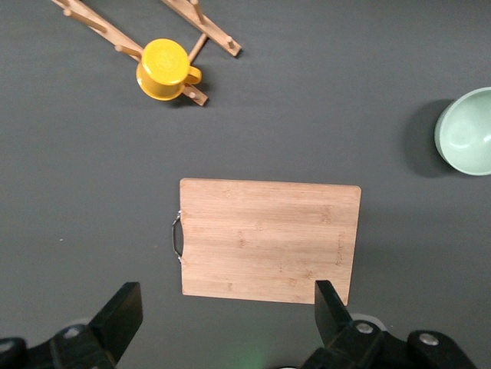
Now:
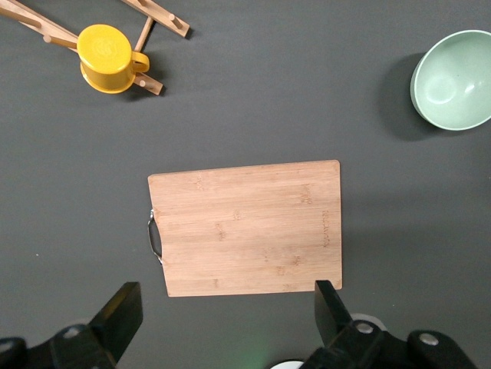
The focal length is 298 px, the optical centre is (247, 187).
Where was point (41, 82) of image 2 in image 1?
[91, 79]
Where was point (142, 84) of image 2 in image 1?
[192, 95]
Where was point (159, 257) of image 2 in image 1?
[179, 257]
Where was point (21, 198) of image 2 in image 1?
[55, 185]
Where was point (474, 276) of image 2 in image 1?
[469, 308]
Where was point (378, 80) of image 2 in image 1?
[406, 119]
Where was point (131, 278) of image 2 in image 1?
[149, 273]
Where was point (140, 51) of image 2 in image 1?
[191, 63]
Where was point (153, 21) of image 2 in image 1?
[207, 37]
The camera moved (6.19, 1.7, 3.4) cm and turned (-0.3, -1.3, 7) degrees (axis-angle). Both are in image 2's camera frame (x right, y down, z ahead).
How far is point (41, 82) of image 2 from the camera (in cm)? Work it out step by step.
Match in image 1: (91, 79)
Lens distortion: small
Corrected for the turn = (91, 79) rotated by (0.3, 1.3, -7) degrees = (87, 98)
Shift in x = 87 - 41 = 46 px
Pixels from centre = 87 - 247 = -160 px
Depth = (focal length * move right - pixels from centre * move ahead) / shift = (298 * 6.19 - (-160) * 3.4) / 46 = (1844.62 - (-544)) / 46 = 2388.62 / 46 = 51.9 cm
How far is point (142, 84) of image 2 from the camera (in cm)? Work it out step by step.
Match in image 1: (192, 95)
Lens distortion: small
Corrected for the turn = (192, 95) rotated by (0.3, 1.3, -7) degrees = (188, 101)
Shift in x = 188 - 142 = 46 px
Pixels from centre = 188 - 247 = -59 px
Depth = (focal length * move right - pixels from centre * move ahead) / shift = (298 * 6.19 - (-59) * 3.4) / 46 = (1844.62 - (-200.6)) / 46 = 2045.22 / 46 = 44.5 cm
